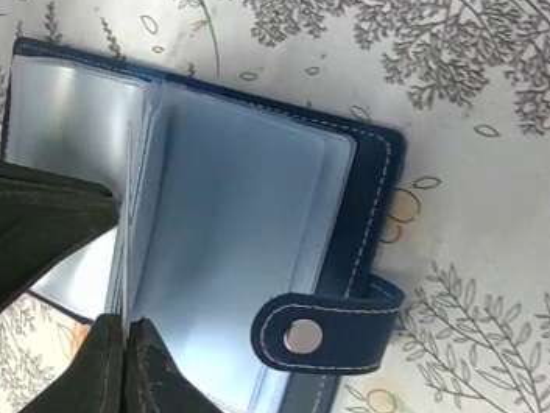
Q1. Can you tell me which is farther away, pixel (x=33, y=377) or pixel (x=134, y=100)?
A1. pixel (x=33, y=377)

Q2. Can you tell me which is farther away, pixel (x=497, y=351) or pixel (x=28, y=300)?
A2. pixel (x=28, y=300)

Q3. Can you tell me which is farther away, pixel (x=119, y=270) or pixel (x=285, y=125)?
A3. pixel (x=119, y=270)

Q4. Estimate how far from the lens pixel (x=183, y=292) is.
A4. around 22.2 cm

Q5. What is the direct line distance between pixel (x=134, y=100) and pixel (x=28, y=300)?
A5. around 11.1 cm

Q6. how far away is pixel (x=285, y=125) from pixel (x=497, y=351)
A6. around 8.3 cm

